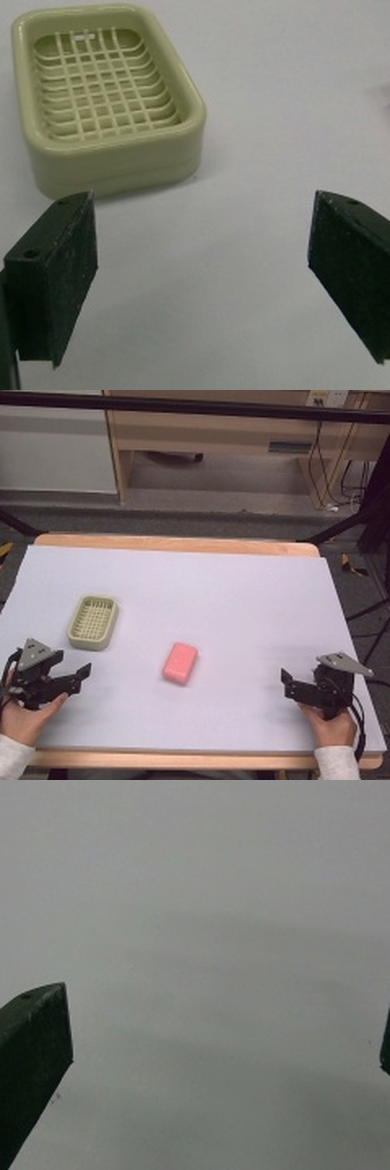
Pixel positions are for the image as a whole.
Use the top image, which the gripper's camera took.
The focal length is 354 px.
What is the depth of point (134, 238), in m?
0.159
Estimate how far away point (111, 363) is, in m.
0.128
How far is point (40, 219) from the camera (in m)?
0.083
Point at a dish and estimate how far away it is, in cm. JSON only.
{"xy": [106, 98], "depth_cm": 19.0}
